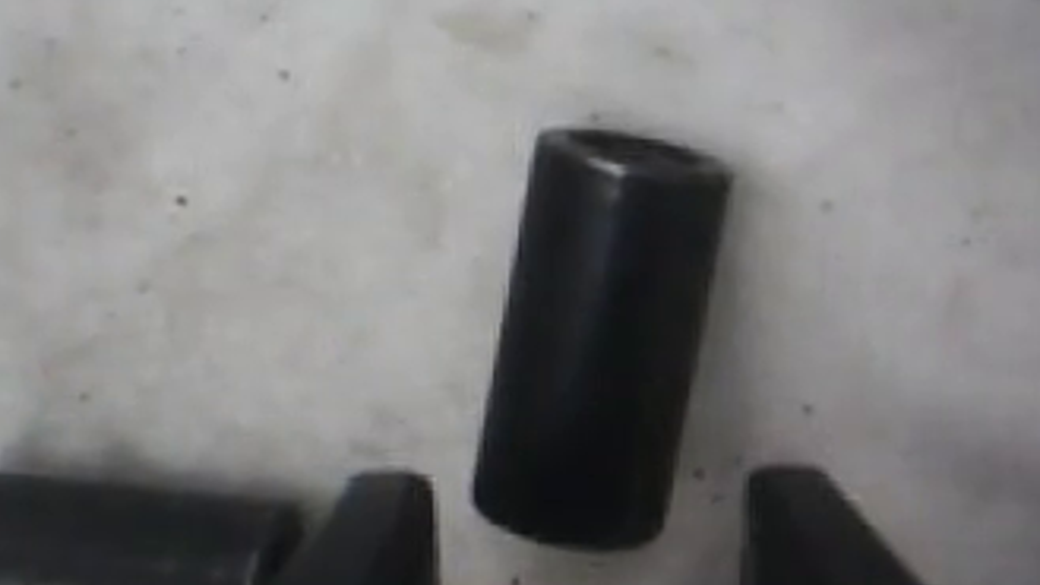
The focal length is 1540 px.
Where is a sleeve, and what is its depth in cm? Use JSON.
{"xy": [602, 336], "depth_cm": 13.0}
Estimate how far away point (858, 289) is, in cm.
14.2
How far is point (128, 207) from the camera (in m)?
0.15
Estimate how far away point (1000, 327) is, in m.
0.14
